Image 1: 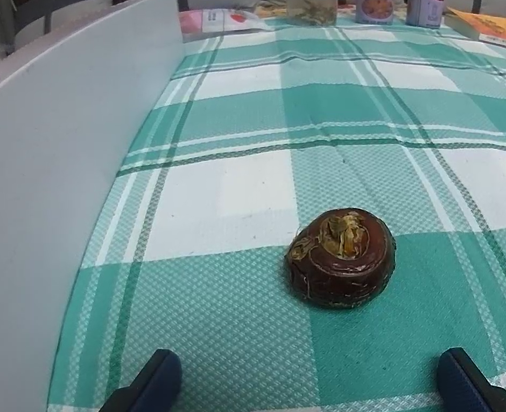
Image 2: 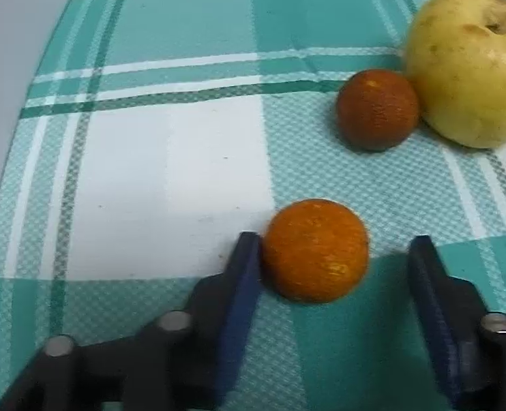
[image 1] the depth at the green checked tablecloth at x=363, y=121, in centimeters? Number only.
21.8
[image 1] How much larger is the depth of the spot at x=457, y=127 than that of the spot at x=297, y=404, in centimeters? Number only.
11.5
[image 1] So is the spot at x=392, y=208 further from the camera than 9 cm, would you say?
yep
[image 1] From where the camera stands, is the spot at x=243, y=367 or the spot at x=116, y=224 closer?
spot at x=243, y=367
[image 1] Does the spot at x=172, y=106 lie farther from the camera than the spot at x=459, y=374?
yep
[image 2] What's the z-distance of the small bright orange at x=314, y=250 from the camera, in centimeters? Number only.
11.0
